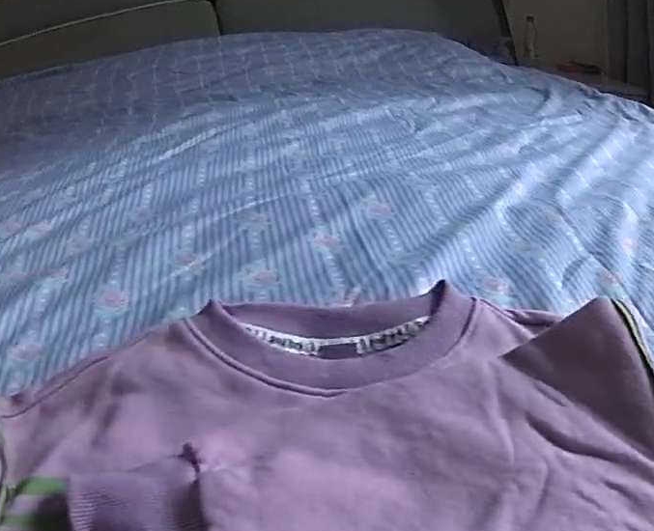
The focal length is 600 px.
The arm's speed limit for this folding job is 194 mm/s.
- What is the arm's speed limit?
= The arm's speed limit is 194 mm/s.
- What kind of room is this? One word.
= Bedroom
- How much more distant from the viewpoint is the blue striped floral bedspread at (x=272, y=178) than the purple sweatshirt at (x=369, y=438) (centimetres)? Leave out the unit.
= 33.2
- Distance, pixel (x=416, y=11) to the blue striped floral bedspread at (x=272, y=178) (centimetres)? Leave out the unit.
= 141.6
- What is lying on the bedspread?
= A purple sweatshirt
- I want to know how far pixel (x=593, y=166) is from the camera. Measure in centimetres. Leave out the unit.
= 64.7
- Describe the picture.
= A purple crew-neck top lies on a bed covered with a blue striped, floral bedspread, with a headboard behind it.
